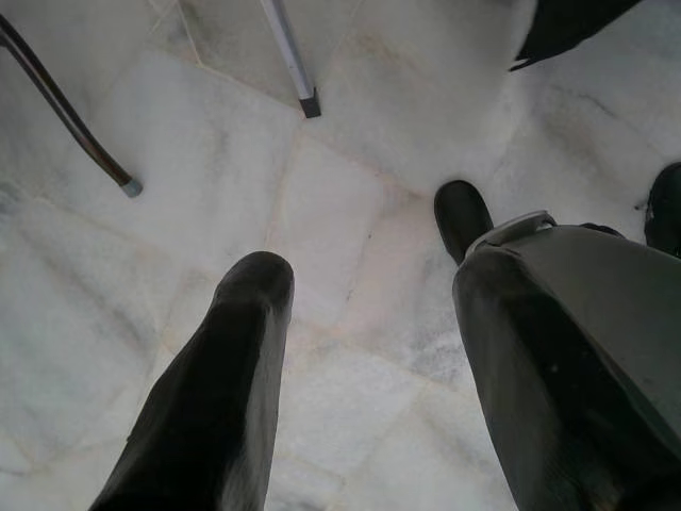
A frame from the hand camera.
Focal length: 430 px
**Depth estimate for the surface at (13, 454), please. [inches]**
31.2 inches.

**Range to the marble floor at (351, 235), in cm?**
62.6 centimetres.

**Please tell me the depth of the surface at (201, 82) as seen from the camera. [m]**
0.607 metres.

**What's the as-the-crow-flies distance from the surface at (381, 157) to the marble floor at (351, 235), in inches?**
4.7 inches.

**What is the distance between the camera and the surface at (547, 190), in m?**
0.587 metres.

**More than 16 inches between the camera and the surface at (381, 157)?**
Yes.

